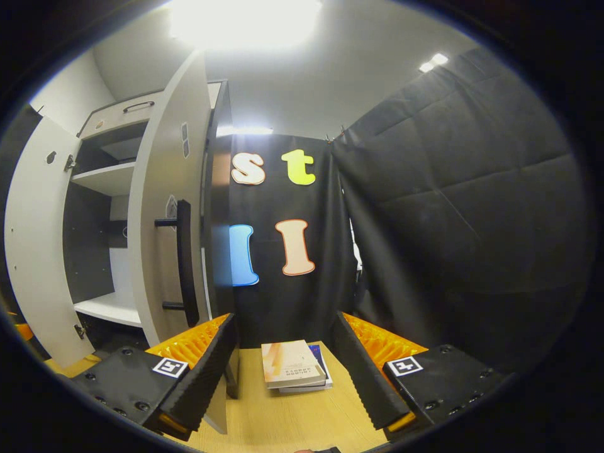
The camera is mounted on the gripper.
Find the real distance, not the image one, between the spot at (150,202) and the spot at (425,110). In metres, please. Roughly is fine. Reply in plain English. distance from the spot at (150,202) to the spot at (425,110) is roughly 0.90 meters
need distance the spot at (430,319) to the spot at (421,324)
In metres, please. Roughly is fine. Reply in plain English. Between the spot at (430,319) and the spot at (421,324), the distance is 0.05 meters.
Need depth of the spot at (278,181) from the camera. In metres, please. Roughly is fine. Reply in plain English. The distance between the lens and the spot at (278,181) is 1.08 meters.
